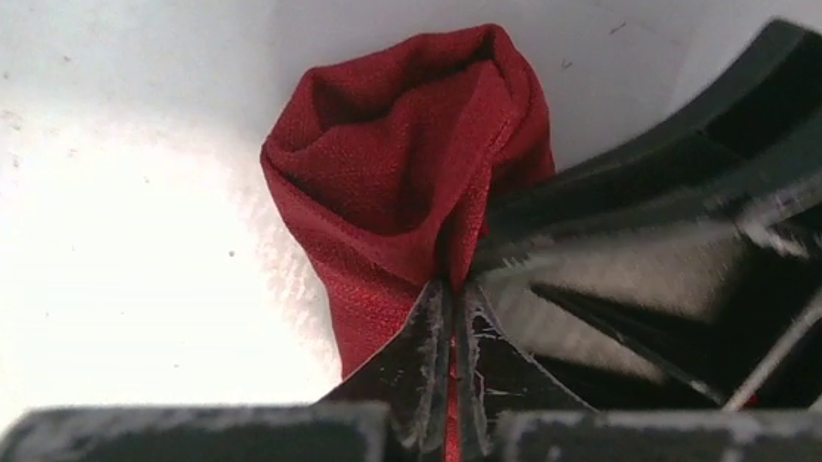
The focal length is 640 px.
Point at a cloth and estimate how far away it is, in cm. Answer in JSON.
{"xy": [411, 130], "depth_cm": 14.4}
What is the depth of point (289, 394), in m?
0.20
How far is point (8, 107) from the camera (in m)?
0.13
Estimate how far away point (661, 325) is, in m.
0.14
